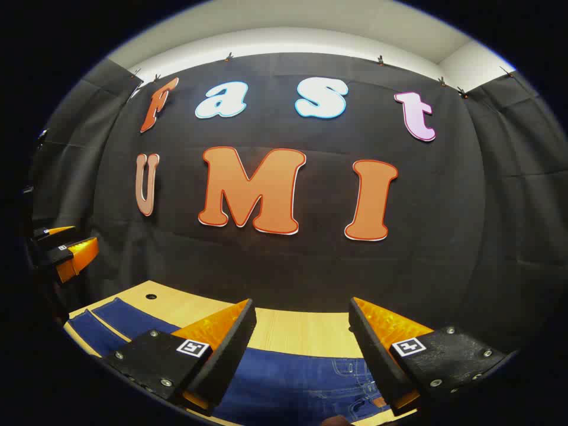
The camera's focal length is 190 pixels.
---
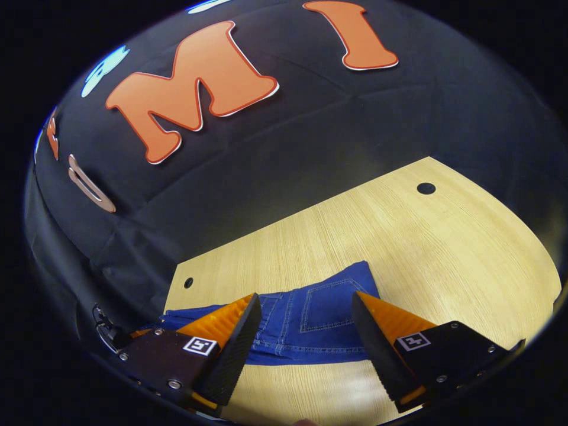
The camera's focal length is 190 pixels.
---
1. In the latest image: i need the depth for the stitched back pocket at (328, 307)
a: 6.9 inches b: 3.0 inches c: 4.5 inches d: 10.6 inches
d
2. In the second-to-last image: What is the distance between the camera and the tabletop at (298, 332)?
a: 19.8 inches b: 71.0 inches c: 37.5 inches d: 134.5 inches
a
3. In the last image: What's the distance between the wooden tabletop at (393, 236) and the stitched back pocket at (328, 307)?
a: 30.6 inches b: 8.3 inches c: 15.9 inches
b
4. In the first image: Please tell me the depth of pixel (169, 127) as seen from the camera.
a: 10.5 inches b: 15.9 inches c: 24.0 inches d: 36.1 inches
c
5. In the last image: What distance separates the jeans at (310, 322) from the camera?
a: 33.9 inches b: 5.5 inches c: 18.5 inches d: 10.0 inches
d
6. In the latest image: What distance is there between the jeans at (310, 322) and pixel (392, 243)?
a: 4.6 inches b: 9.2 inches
b
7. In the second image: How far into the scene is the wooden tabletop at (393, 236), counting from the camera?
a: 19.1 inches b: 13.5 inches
b
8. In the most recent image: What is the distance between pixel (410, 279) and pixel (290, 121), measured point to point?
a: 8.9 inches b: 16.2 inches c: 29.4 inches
b
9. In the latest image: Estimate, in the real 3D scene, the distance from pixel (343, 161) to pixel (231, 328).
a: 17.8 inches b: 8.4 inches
a
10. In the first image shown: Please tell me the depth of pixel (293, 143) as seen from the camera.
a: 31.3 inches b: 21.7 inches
b
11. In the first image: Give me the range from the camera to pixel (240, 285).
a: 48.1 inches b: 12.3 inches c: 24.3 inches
c
